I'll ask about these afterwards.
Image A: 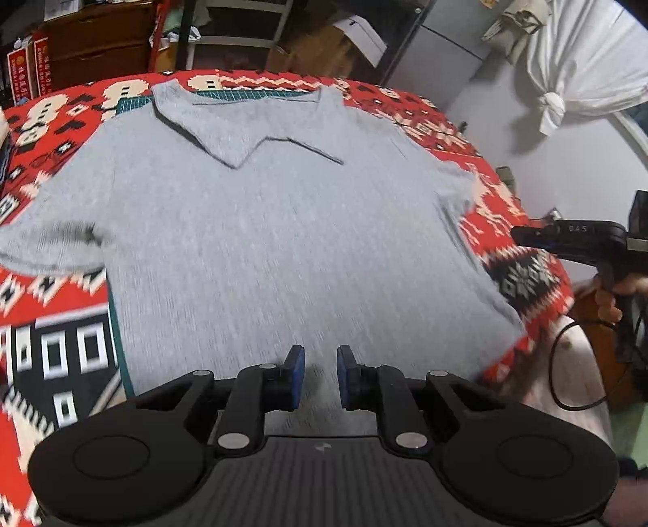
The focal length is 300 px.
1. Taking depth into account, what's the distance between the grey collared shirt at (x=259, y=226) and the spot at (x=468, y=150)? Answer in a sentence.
Taking depth into account, the grey collared shirt at (x=259, y=226) and the spot at (x=468, y=150) are 49.9 cm apart.
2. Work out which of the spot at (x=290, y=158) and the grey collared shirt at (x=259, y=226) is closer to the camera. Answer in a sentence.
Of the spot at (x=290, y=158) and the grey collared shirt at (x=259, y=226), the lower depth value goes to the grey collared shirt at (x=259, y=226).
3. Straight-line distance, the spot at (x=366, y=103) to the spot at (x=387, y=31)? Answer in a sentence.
The distance from the spot at (x=366, y=103) to the spot at (x=387, y=31) is 107.8 cm.
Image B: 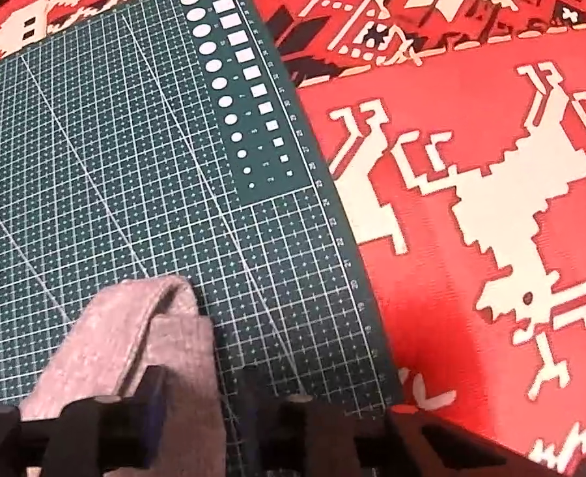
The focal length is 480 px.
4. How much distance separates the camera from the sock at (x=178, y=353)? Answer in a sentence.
From the viewpoint of this photo, the sock at (x=178, y=353) is 15.5 cm away.
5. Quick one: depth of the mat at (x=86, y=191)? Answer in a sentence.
From where the picture was taken, the mat at (x=86, y=191) is about 24.0 cm away.
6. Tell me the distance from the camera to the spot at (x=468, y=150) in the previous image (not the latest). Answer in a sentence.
The z-distance from the camera to the spot at (x=468, y=150) in the previous image (not the latest) is 52.5 cm.
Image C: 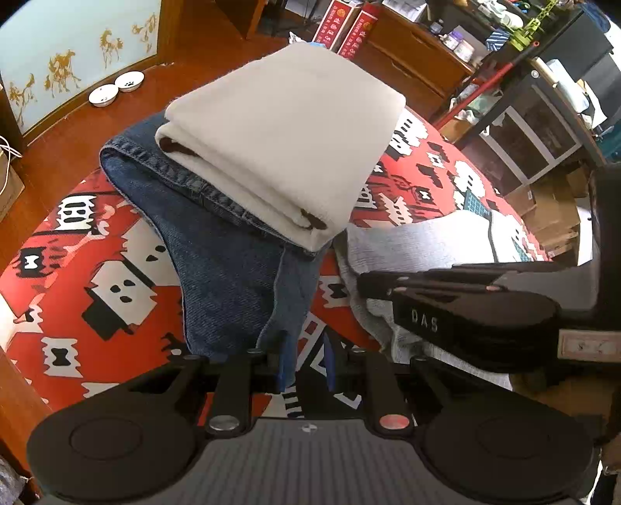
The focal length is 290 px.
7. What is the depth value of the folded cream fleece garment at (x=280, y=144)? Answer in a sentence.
Relative to the camera, the folded cream fleece garment at (x=280, y=144) sits at a depth of 17.0 cm.
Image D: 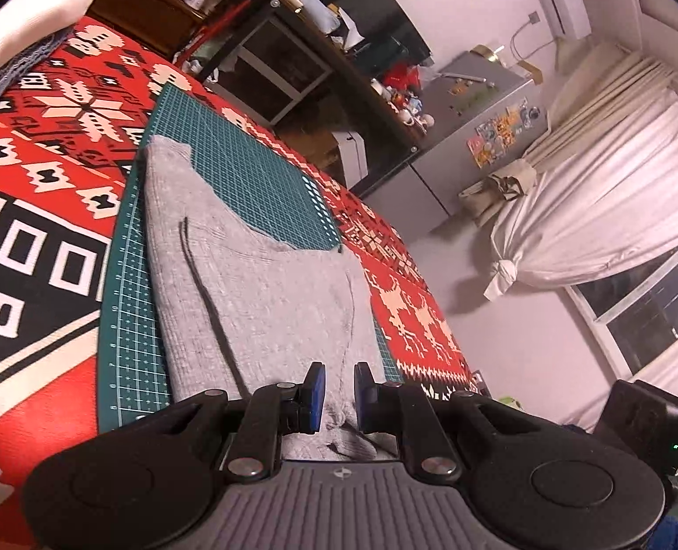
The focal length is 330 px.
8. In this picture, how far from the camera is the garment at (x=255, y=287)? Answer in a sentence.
Looking through the camera, the garment at (x=255, y=287) is about 21.3 cm away.
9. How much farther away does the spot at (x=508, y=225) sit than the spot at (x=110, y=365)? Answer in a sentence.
The range offset of the spot at (x=508, y=225) beyond the spot at (x=110, y=365) is 143.9 cm.
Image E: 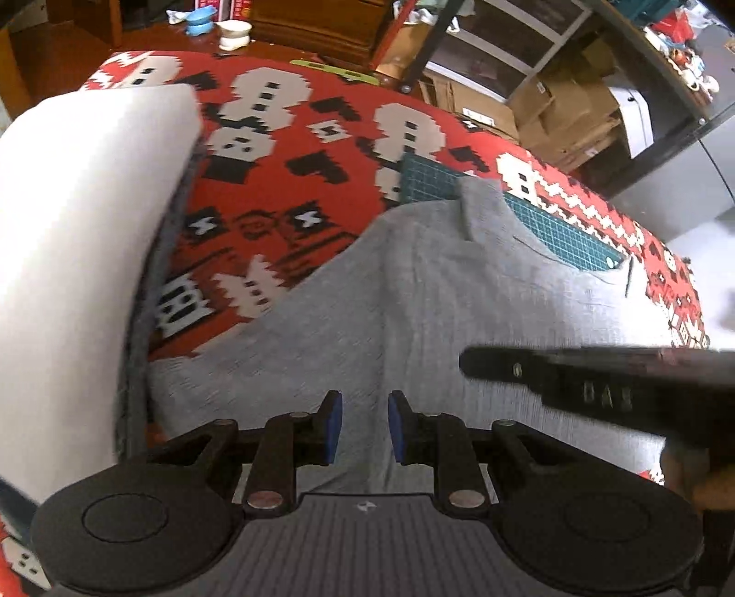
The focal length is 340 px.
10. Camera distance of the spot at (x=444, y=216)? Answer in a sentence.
In this image, the depth of the spot at (x=444, y=216) is roughly 24.1 cm.
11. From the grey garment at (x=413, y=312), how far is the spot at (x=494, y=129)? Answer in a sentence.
The distance from the grey garment at (x=413, y=312) to the spot at (x=494, y=129) is 118.4 cm.
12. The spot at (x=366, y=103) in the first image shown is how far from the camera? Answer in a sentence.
The z-distance from the camera to the spot at (x=366, y=103) in the first image shown is 46.9 cm.
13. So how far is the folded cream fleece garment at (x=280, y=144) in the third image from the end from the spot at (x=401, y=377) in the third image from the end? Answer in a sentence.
The direct distance between the folded cream fleece garment at (x=280, y=144) in the third image from the end and the spot at (x=401, y=377) in the third image from the end works out to 15.0 cm.
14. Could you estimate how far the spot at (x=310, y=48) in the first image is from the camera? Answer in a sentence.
The scene depth at the spot at (x=310, y=48) in the first image is 110.3 cm.
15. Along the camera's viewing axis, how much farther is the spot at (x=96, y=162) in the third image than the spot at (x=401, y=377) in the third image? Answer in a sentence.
The range offset of the spot at (x=96, y=162) in the third image beyond the spot at (x=401, y=377) in the third image is 61.5 cm.
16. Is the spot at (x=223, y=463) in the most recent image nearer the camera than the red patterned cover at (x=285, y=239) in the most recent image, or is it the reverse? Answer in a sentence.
Looking at the spot at (x=223, y=463) in the most recent image and the red patterned cover at (x=285, y=239) in the most recent image, what sits nearer the lens is the spot at (x=223, y=463) in the most recent image.
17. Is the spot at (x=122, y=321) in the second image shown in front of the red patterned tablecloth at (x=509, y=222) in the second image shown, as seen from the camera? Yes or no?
Yes
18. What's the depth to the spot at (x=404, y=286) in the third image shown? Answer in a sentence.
The scene depth at the spot at (x=404, y=286) in the third image shown is 15.9 cm.
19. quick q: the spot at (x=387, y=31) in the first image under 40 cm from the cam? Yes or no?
No
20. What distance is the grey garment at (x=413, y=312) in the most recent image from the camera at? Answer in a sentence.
Relative to the camera, the grey garment at (x=413, y=312) in the most recent image sits at a depth of 20.7 cm.
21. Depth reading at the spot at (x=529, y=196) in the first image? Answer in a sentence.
The distance from the camera to the spot at (x=529, y=196) in the first image is 127.8 cm.
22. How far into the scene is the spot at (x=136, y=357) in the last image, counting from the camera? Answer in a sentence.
The spot at (x=136, y=357) in the last image lies at roughly 14.3 cm from the camera.
